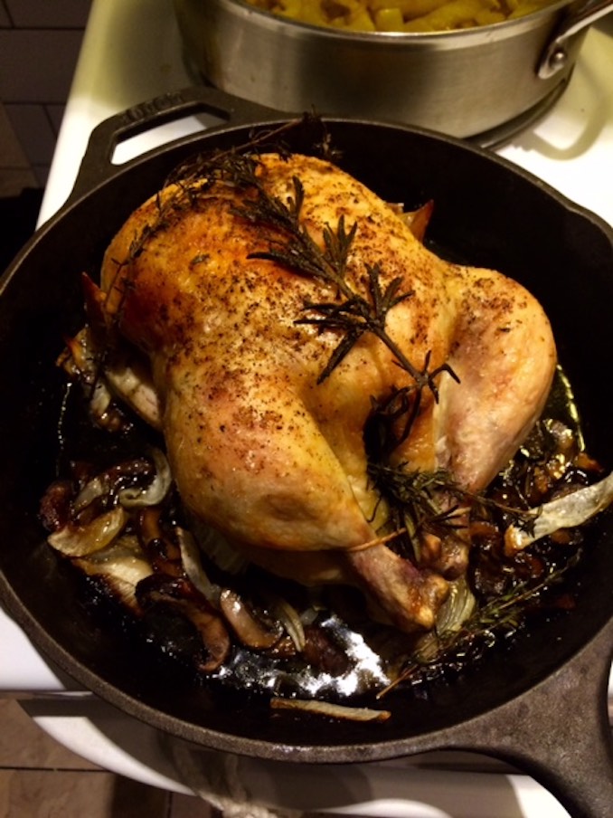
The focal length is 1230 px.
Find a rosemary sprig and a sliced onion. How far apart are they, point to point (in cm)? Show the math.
Rosemary sprig: at (334, 274), depth ≈ 50.4 cm
Sliced onion: at (330, 709), depth ≈ 52.3 cm
Offset in the image plane ≈ 18.3 cm
Depth offset = 52.3 - 50.4 = 1.9 cm
Total distance = sqrt(offset in the image plane^2 + depth offset^2) = sqrt(18.3^2 + 1.9^2) = 18.4 cm
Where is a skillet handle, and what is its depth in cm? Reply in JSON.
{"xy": [155, 118], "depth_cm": 61.7}
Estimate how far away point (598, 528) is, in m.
0.56
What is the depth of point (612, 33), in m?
0.75
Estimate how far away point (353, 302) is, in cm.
49.6
